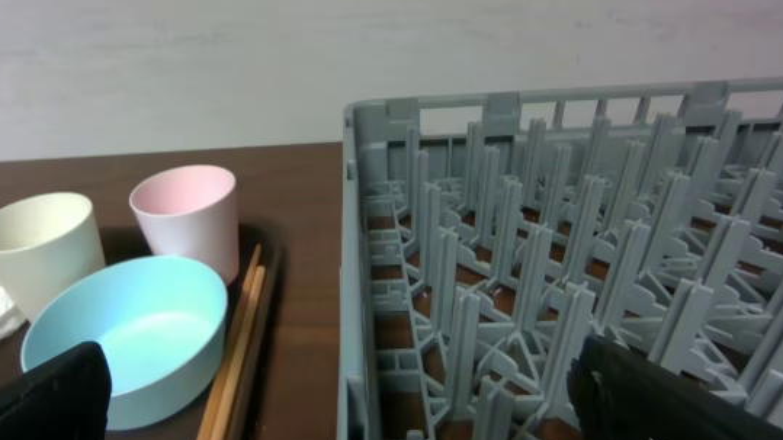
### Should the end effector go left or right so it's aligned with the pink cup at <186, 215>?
Confirmed: left.

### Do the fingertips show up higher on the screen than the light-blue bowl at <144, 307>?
No.

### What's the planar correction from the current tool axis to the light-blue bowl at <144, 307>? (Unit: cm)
You'd move 14 centimeters left and 13 centimeters down.

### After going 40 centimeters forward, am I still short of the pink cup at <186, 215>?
No.

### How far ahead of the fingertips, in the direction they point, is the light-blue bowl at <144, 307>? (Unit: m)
About 0.20 meters, forward only.

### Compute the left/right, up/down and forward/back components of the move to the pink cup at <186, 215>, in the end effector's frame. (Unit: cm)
Measured from the fingertips in the gripper frame, the pink cup at <186, 215> lies 10 centimeters left, 7 centimeters down and 22 centimeters forward.

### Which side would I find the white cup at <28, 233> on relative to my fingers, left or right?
Left, judging by the image.

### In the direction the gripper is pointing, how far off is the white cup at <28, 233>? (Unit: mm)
232 millimeters in the pointing direction.

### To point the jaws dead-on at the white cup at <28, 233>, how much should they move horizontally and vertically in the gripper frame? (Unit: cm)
It's 22 centimeters left and 9 centimeters down in the gripper's frame.

